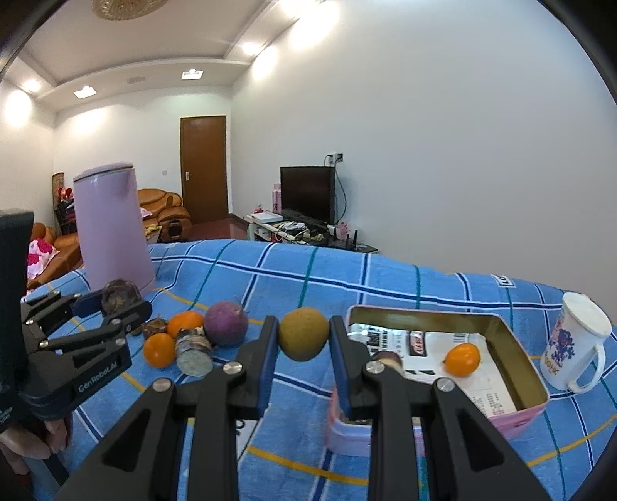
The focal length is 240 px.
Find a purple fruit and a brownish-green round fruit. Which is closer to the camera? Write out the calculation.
Purple fruit: pixel (226, 323), depth ≈ 23.4 cm
Brownish-green round fruit: pixel (304, 333), depth ≈ 10.7 cm
Compare the depths: 10.7 < 23.4
Answer: brownish-green round fruit
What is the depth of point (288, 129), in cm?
223.1
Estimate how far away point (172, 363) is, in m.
0.214
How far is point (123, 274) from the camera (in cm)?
30.7
